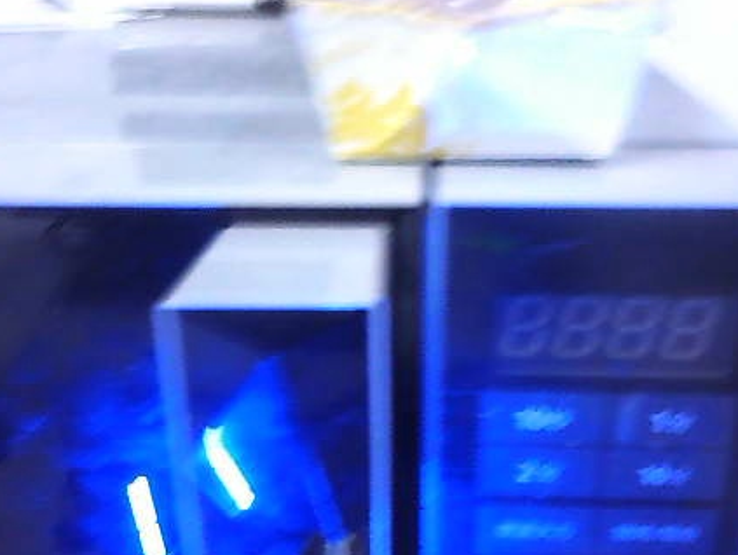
Where along the depth axis is the spot at pixel (x=252, y=461), counting from the camera? I need it in inches. Around 5.8 inches.
Who is nearer to the camera, the spot at pixel (x=339, y=496) or the spot at pixel (x=724, y=454)? The spot at pixel (x=339, y=496) is nearer the lens.
Is it the case that the spot at pixel (x=477, y=60) is closer to the camera than the spot at pixel (x=501, y=496)? Yes
Please tell me the depth of the spot at pixel (x=611, y=166) as seen from the camera. I need it in inches. 6.5 inches or so.
Compute the depth of the spot at pixel (x=520, y=46) in camera coordinates. I need it in inches. That's 5.8 inches.
How distant is the spot at pixel (x=477, y=60) from the spot at pixel (x=724, y=454)? I need it in inches. About 4.1 inches, straight-line.
